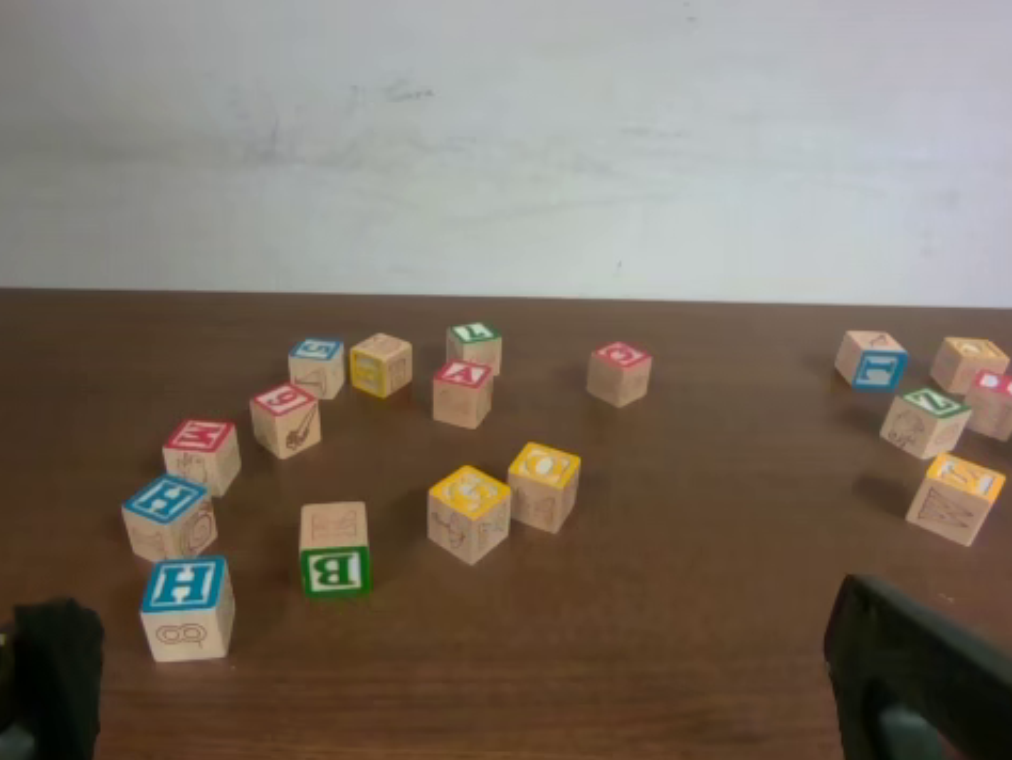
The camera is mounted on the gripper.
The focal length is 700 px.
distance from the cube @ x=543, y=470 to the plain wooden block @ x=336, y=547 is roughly 11.2 centimeters
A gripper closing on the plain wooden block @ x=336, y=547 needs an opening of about 2.9 centimeters.
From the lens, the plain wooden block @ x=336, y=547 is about 30.1 centimeters away.
